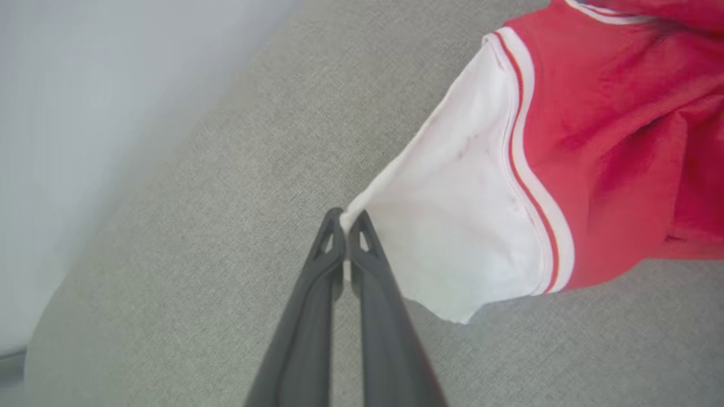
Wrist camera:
Q: Compared to the spot at (x=634, y=391), how much farther from the lens is the spot at (x=158, y=225)? A rough figure will do.
A: 10 centimeters
Q: Tell me: the spot at (x=581, y=199) or the spot at (x=316, y=38), which is nearer the camera?
A: the spot at (x=581, y=199)
Q: So how far away from us is the spot at (x=661, y=231) in this picture? A rough figure will do.
A: 15 centimeters
Q: What distance separates the spot at (x=65, y=239) from the spot at (x=634, y=391)? A rough figure will do.
A: 69 centimeters
